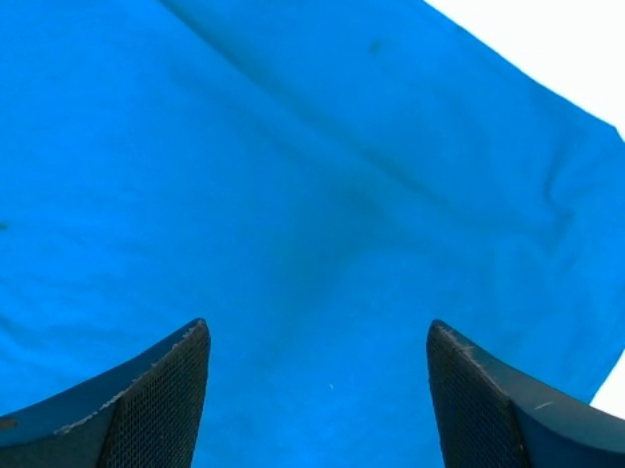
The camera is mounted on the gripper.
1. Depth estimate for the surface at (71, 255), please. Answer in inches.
12.3
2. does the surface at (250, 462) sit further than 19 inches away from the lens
Nope
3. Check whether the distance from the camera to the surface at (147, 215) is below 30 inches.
Yep
